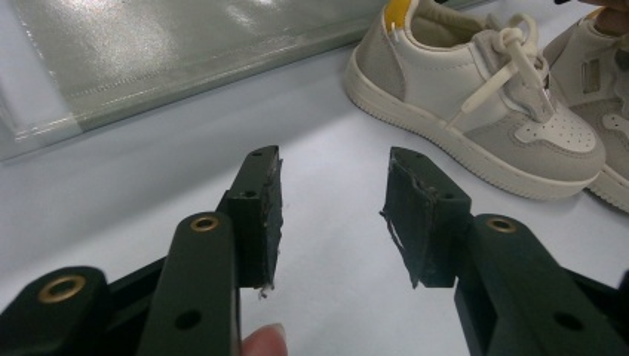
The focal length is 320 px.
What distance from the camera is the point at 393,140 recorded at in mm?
207

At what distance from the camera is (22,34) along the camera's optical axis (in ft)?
0.637

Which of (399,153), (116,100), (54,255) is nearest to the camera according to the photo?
(399,153)

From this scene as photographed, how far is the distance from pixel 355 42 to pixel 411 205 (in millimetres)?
210

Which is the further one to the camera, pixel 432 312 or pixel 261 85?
pixel 261 85

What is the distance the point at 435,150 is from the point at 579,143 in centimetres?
8.0

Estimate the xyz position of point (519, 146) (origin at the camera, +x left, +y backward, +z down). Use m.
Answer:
(-0.117, -0.183, -0.018)

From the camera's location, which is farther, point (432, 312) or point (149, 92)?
point (149, 92)

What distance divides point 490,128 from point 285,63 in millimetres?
140

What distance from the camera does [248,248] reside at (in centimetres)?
8.1

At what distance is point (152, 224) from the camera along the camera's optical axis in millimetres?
147

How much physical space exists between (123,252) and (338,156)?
119 mm

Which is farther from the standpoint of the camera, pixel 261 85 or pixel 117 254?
pixel 261 85

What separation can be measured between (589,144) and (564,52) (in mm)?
95

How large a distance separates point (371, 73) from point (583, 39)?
0.163 m

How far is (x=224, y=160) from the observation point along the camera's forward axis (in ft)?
0.571

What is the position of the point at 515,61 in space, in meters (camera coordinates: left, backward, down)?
(-0.102, -0.162, -0.059)

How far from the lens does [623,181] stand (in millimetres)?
202

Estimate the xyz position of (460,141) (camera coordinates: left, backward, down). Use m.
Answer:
(-0.089, -0.195, -0.022)

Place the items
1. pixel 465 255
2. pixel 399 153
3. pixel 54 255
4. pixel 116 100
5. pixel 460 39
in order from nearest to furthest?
pixel 465 255 < pixel 399 153 < pixel 54 255 < pixel 116 100 < pixel 460 39

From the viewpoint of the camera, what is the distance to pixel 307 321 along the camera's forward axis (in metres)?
0.137

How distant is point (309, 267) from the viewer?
0.150 m

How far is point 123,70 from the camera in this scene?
0.635 ft
